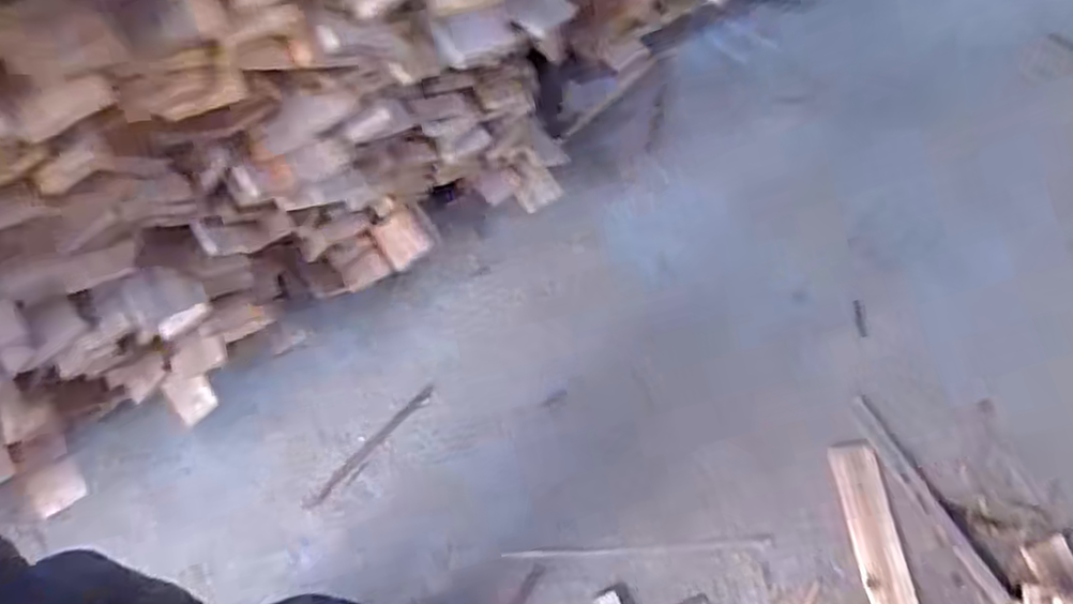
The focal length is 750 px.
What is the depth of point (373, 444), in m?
1.39
